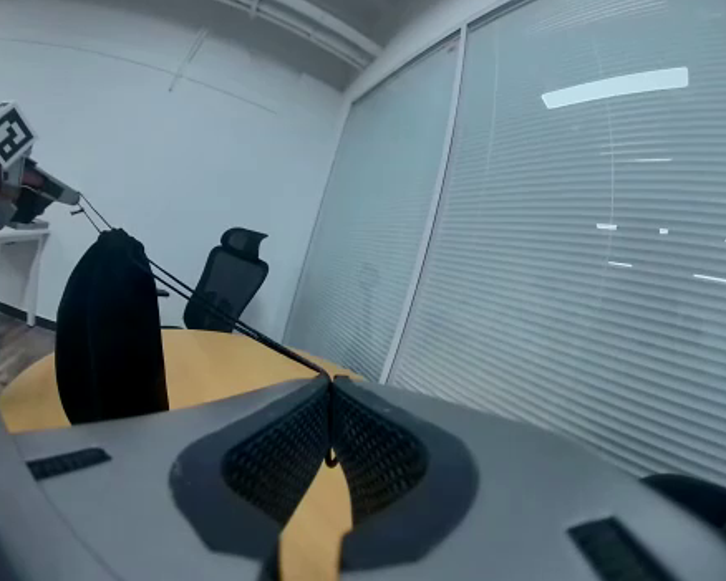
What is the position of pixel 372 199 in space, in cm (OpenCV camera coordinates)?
(5.0, -44.7, 117.8)

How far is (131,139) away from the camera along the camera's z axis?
1.04 metres

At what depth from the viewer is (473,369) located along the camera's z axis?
0.65m

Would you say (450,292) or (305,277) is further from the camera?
(305,277)

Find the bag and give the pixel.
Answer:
[110,325]

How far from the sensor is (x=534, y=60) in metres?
0.53

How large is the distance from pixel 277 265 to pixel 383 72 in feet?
5.00

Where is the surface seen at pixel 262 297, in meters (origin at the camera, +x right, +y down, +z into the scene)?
(-0.714, 0.059, 1.704)

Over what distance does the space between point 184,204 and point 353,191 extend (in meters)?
1.12

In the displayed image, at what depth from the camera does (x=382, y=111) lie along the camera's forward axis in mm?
1236

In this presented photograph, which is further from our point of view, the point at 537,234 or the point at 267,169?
the point at 267,169

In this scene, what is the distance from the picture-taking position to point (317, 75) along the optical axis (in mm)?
1570

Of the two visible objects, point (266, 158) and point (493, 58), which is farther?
point (266, 158)

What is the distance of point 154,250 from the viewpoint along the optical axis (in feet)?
4.28

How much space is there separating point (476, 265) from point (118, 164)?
2055 mm

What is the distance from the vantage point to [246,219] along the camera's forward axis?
5.063ft

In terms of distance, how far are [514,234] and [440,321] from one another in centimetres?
33.4

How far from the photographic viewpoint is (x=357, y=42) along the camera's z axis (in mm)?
1242

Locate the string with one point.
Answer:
(227, 316)
